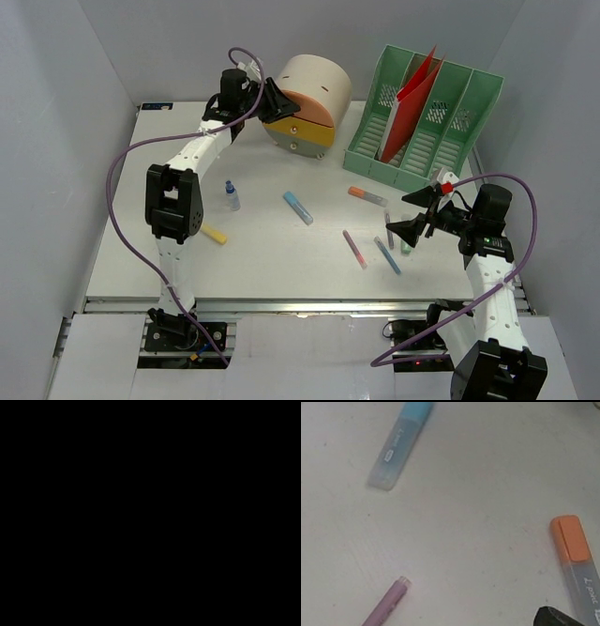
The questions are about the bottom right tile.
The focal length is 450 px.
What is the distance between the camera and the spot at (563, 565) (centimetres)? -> ~35.4 centimetres.
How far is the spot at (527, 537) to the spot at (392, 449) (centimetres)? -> ~14.4 centimetres.
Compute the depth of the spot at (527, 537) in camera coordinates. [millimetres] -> ~374 millimetres.
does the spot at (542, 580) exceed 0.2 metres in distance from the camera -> Yes.
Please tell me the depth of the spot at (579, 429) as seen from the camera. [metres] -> ~0.442 metres.
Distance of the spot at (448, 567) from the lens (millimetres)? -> ~358 millimetres.
